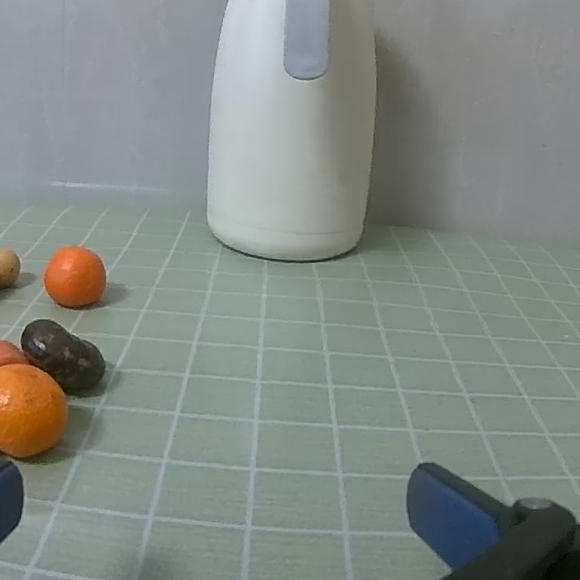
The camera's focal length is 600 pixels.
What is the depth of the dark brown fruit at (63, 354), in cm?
28.0
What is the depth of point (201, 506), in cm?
22.0
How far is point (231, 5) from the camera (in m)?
0.39
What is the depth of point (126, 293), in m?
0.38
